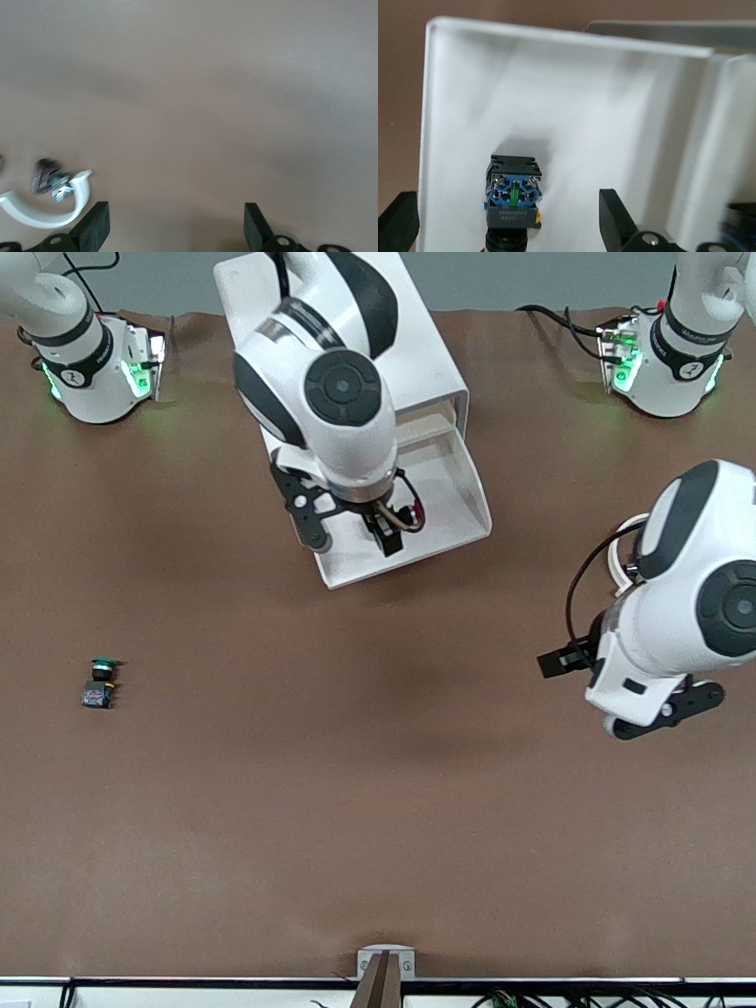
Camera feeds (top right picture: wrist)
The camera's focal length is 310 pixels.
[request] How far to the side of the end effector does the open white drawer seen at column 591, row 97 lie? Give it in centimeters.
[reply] 5.7 cm to the right to line up with the open white drawer seen at column 591, row 97.
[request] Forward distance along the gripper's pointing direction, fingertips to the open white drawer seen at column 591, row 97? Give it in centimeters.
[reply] It's 6.9 cm.
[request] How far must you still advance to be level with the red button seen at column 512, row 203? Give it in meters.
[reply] Roughly 0.039 m ahead of the tips.
